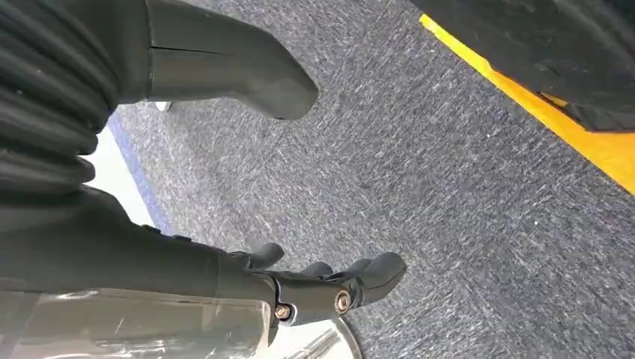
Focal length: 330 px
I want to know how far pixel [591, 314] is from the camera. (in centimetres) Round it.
approximately 48 cm
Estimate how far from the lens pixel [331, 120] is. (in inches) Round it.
approximately 29 in
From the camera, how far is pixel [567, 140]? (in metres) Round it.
approximately 0.48 m
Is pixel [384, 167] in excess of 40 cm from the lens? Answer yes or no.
yes
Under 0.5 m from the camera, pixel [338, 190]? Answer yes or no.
no
